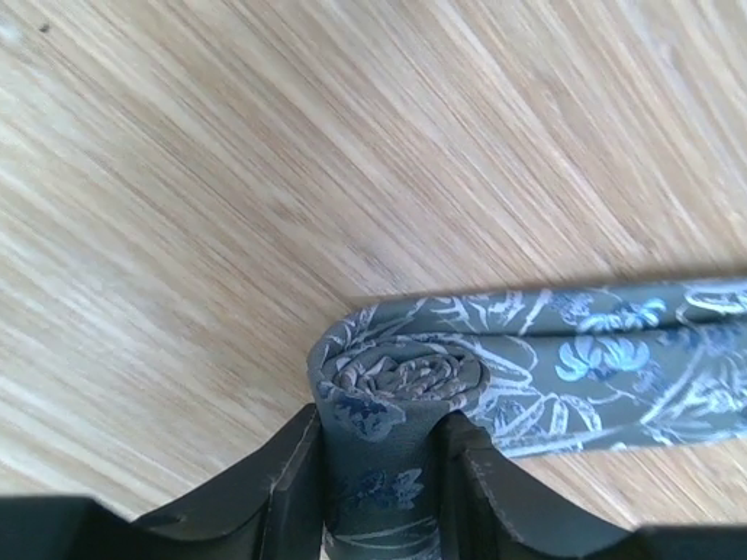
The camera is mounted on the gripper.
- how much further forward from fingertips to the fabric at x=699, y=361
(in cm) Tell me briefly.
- Estimated 3cm.
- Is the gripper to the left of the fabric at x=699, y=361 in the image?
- Yes
